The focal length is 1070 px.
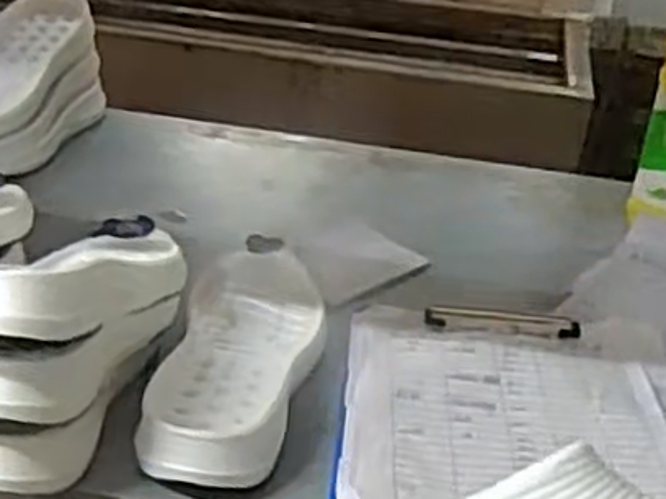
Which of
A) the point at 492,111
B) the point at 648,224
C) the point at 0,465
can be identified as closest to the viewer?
the point at 0,465

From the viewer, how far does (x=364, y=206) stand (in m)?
1.053

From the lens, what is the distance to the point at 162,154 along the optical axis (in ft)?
3.729

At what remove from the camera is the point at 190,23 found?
222.8cm

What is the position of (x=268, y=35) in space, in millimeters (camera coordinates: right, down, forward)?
(-129, -429, 2137)

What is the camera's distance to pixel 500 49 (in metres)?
2.164

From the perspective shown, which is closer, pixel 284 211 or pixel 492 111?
pixel 284 211

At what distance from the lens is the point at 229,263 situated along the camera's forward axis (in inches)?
33.60

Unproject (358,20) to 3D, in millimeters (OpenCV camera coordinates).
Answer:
(51, -472, 2215)

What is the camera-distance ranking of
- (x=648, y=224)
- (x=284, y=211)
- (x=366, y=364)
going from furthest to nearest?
(x=284, y=211) → (x=648, y=224) → (x=366, y=364)

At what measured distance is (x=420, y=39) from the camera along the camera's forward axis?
85.87 inches

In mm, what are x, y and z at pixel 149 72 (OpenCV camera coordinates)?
(-336, -325, 1938)

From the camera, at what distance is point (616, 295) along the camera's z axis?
2.869ft

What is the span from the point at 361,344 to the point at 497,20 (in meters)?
1.560

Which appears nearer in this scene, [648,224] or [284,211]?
[648,224]

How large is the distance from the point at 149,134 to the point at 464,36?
1178 millimetres

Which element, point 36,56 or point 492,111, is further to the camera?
point 492,111

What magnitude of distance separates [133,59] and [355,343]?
127.4 centimetres

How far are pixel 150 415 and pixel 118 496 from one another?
0.169ft

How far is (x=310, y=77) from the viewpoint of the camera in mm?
1891

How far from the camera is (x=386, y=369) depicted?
0.770 meters

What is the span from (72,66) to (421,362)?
1.796ft

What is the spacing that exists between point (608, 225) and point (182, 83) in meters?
1.080
